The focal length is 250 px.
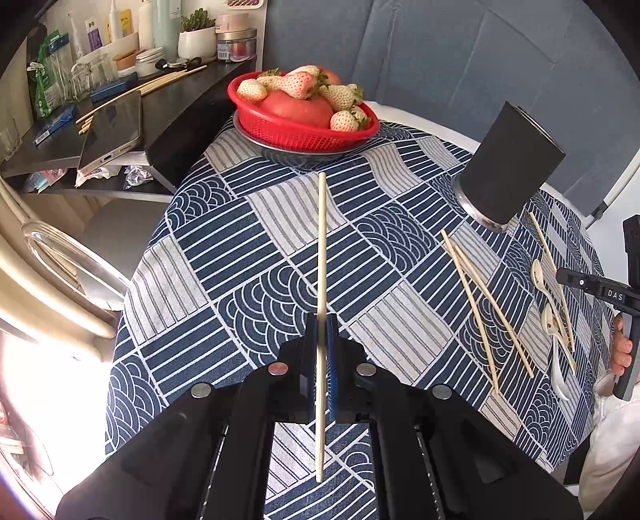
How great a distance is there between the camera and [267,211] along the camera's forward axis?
21.8cm

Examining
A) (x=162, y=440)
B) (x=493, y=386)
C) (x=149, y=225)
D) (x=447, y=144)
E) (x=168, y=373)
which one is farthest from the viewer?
(x=447, y=144)

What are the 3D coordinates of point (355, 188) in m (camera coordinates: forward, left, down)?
(0.263, -0.040, -0.080)

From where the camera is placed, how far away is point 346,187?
257mm

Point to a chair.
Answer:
(60, 256)

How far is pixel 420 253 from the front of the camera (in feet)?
0.793

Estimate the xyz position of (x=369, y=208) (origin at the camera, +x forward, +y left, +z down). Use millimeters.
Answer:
(260, -54, -57)

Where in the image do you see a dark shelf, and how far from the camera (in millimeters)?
(165, 101), 221 millimeters

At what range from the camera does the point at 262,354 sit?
167mm

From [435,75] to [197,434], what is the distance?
0.565 meters

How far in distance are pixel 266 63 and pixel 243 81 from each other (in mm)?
266

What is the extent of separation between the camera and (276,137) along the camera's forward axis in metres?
0.216

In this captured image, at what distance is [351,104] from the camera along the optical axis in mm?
232

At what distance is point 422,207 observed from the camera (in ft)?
0.917

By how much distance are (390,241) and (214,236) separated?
167 millimetres

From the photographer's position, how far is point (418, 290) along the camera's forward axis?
0.714 feet

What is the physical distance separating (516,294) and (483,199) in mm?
134

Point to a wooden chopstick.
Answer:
(321, 248)

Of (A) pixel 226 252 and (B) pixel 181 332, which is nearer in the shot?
(B) pixel 181 332

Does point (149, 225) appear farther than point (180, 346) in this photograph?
Yes
